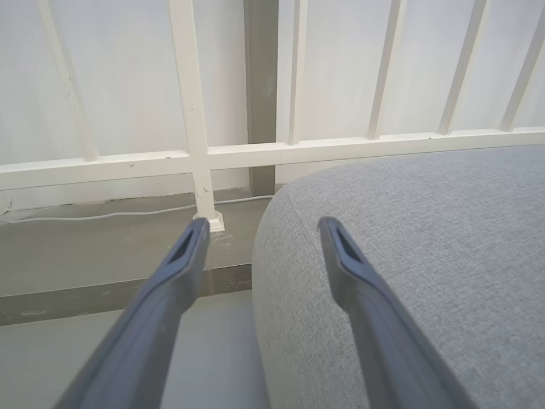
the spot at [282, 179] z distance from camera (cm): 86.6
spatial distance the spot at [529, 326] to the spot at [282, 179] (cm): 74.7
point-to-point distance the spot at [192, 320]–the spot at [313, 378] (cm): 40.1
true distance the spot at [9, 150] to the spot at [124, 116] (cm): 32.3
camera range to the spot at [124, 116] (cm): 71.4
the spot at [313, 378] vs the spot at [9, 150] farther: spot at [9, 150]
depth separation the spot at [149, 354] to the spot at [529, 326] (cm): 7.8
